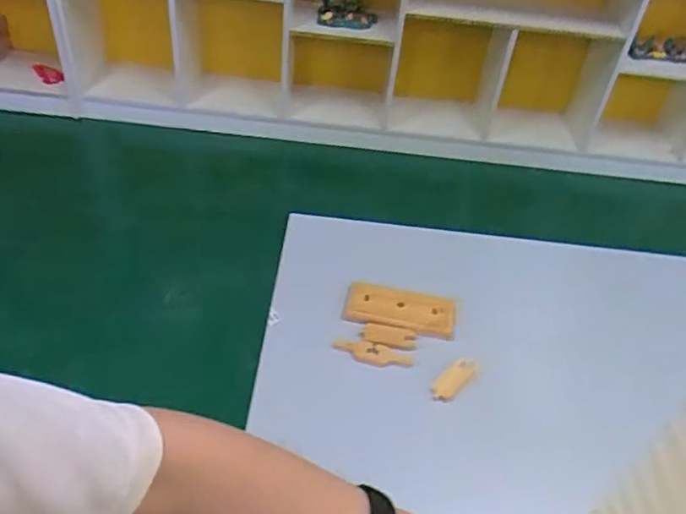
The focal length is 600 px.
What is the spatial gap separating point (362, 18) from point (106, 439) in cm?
215.6

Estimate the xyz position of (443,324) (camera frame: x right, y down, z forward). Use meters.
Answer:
(0.118, 0.079, 0.712)

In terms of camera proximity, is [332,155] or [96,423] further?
[332,155]

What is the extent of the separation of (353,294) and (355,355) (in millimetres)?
83

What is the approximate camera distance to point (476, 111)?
8.249 ft

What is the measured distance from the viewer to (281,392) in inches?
28.19

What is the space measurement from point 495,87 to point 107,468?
2455mm

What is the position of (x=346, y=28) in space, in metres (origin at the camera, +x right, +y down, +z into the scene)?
(0.014, -0.841, 2.219)

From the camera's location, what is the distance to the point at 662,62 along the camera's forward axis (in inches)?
91.96

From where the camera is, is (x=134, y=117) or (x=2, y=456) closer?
(x=2, y=456)

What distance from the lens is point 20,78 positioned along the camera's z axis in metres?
2.52

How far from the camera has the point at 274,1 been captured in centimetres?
206.2

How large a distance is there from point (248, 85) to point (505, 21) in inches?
39.11

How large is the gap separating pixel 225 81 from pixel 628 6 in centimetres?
150.1

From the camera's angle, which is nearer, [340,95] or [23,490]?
[23,490]

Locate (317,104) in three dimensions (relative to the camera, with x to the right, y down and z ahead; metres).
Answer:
(-0.105, -0.619, 2.448)

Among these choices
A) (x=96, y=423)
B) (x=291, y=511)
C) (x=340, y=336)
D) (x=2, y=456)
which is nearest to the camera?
(x=2, y=456)

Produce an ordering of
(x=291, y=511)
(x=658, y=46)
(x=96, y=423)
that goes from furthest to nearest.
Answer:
1. (x=658, y=46)
2. (x=291, y=511)
3. (x=96, y=423)

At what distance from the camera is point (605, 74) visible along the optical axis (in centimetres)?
219.0

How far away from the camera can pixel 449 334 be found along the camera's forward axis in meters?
0.70

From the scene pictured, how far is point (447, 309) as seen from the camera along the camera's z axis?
0.73 m

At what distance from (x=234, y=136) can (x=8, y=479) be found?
91.62 inches

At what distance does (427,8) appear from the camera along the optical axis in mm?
2111
